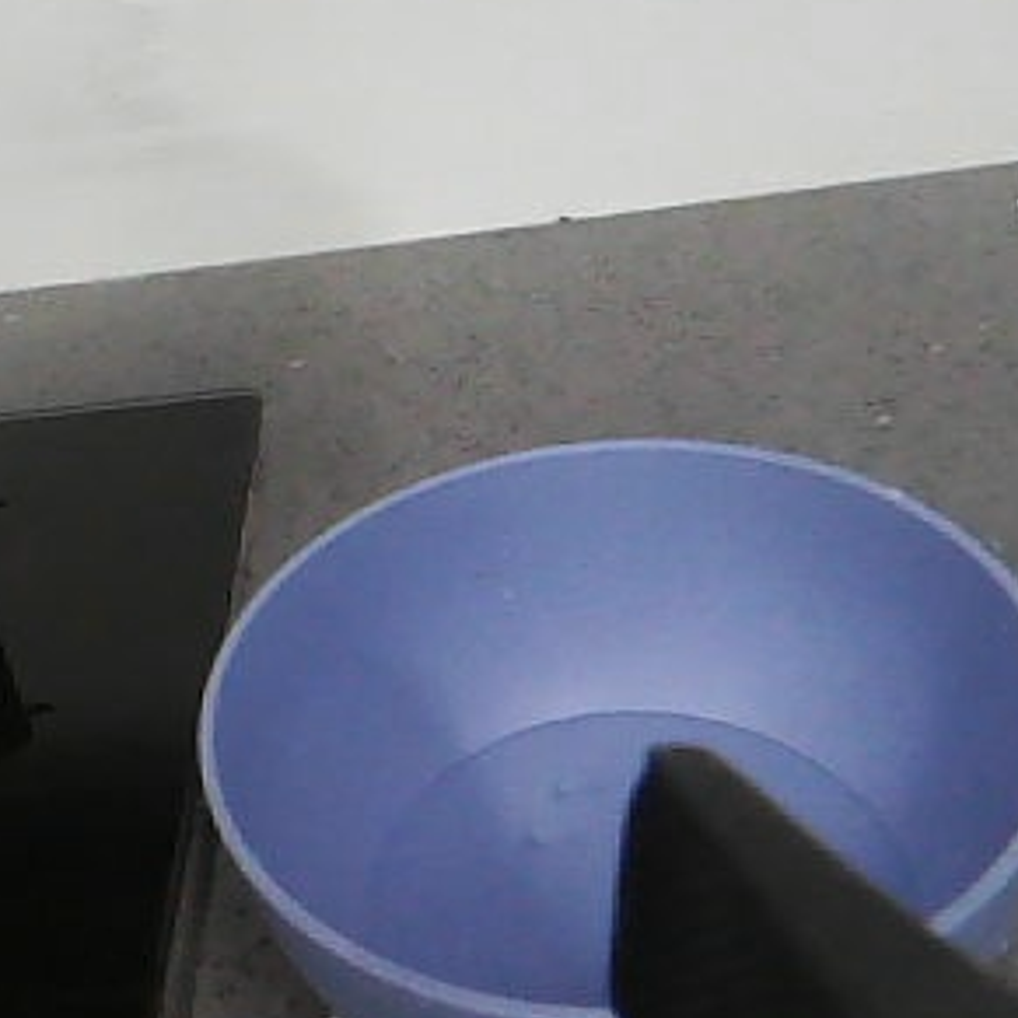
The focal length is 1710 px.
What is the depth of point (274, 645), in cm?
34.5
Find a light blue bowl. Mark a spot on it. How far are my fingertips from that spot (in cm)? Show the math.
Where the fingertips would meet: at (274, 880), depth: about 11.7 cm
Light blue bowl: at (442, 697), depth: about 38.4 cm
Ahead = object depth - fingertip depth = 38.4 - 11.7 = 26.7 cm
Right of the fingertips: about 3.9 cm
Down from the fingertips: about 3.2 cm
Distance = sqrt(ahead^2 + right^2 + down^2) = sqrt(26.7^2 + 3.9^2 + 3.2^2) = 27.2 cm
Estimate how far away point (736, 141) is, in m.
0.608
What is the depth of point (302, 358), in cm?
57.0
